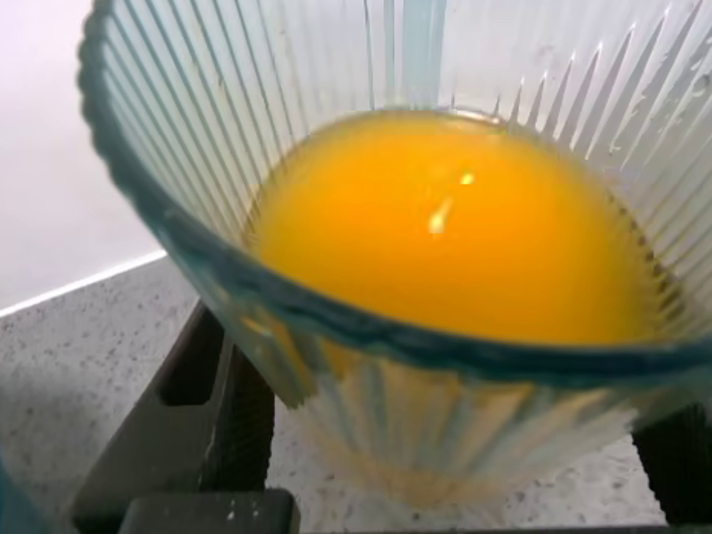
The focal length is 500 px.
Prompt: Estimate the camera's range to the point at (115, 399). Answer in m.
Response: 0.277 metres.

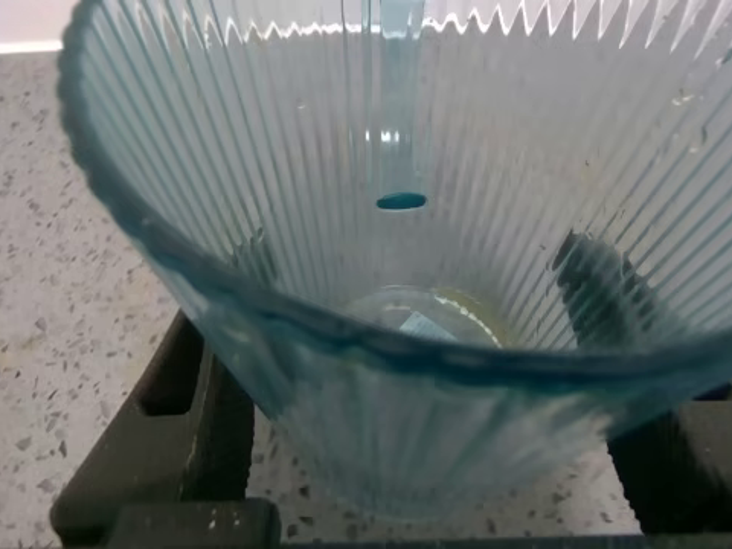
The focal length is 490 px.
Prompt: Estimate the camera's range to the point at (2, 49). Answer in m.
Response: 0.239 metres.

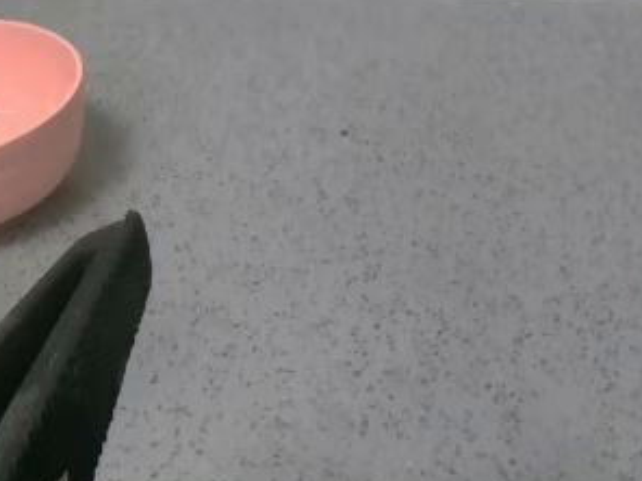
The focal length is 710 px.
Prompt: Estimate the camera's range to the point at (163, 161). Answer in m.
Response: 0.445 metres.

